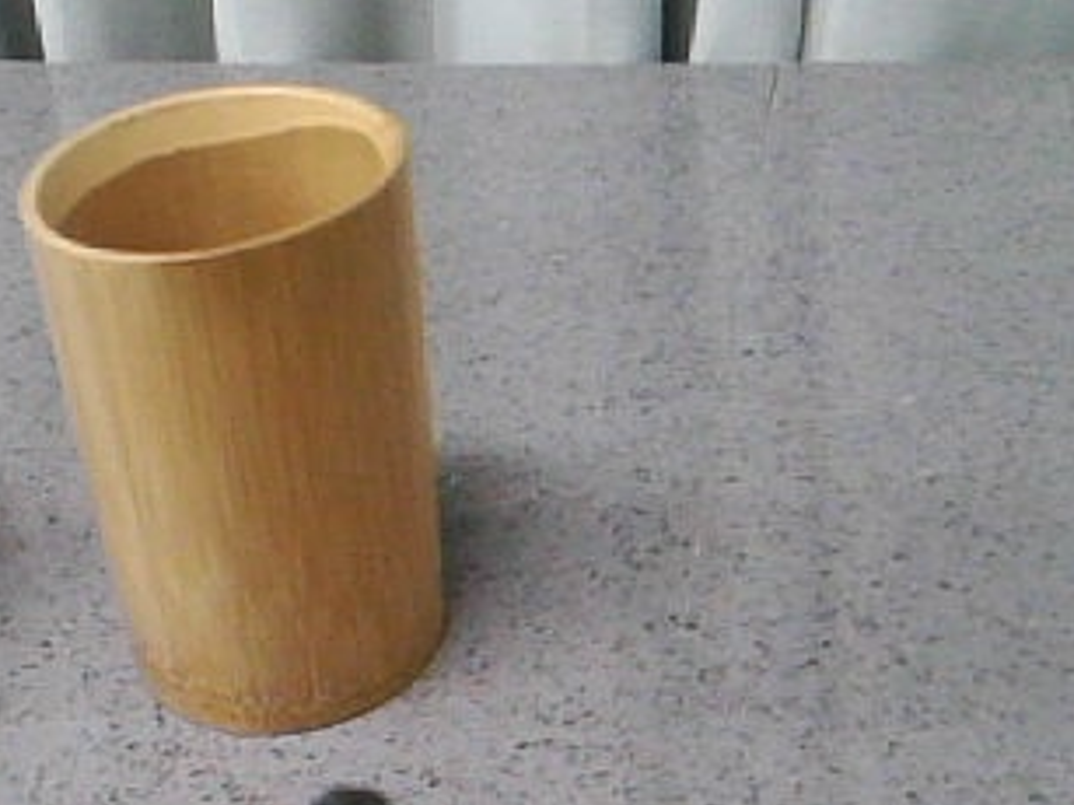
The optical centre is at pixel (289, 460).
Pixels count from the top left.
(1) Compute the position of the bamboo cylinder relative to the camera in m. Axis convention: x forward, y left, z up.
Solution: (0.344, 0.011, 0.011)
